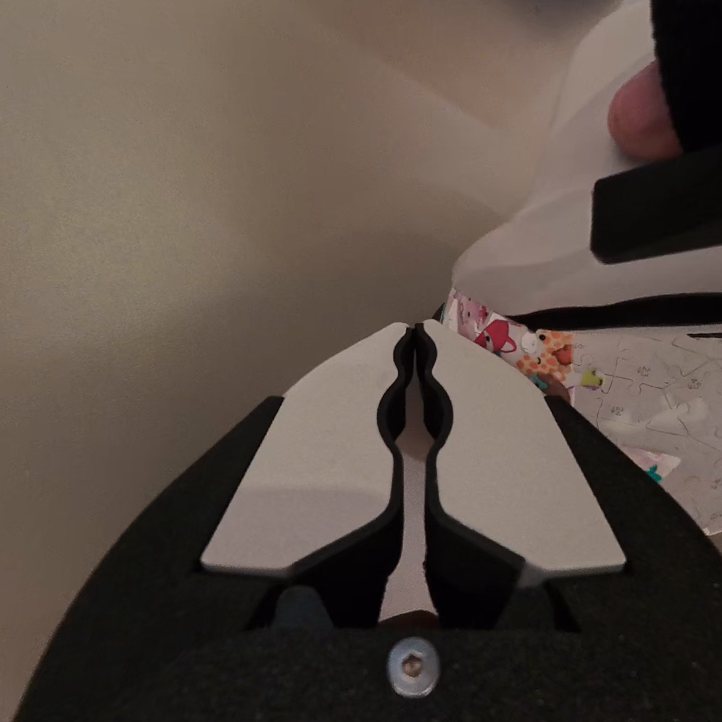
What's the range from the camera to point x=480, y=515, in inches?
The camera is 2.7 inches from point x=480, y=515.
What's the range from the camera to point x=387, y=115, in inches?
The camera is 8.3 inches from point x=387, y=115.
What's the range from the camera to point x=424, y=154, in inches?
The camera is 8.5 inches from point x=424, y=154.
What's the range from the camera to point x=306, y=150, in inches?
The camera is 7.8 inches from point x=306, y=150.
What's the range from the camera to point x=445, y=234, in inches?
The camera is 8.6 inches from point x=445, y=234.
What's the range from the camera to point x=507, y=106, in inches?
The camera is 9.3 inches from point x=507, y=106.
